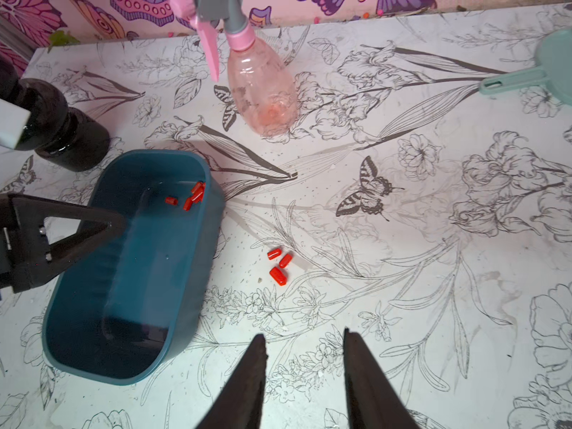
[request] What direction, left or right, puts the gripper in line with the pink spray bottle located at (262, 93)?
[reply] left
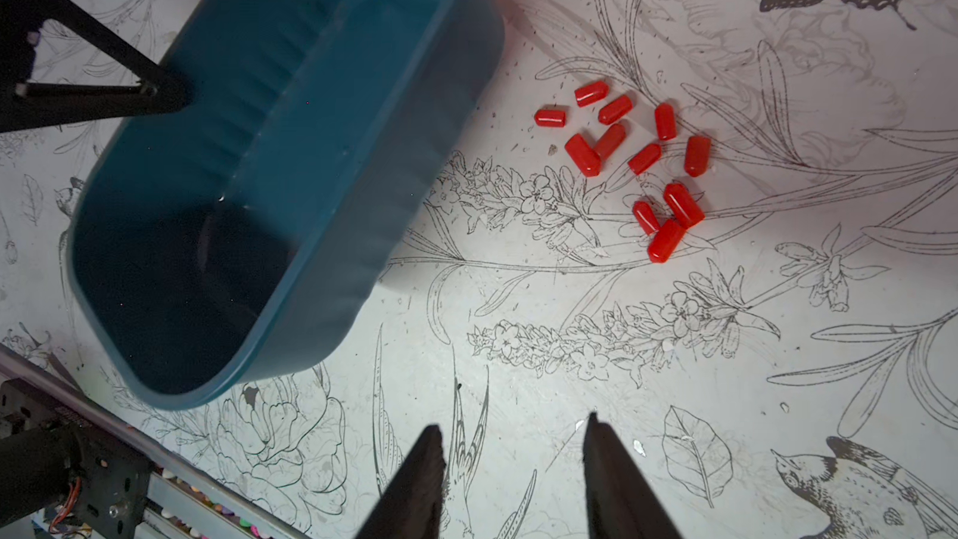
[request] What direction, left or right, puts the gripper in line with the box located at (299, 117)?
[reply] left
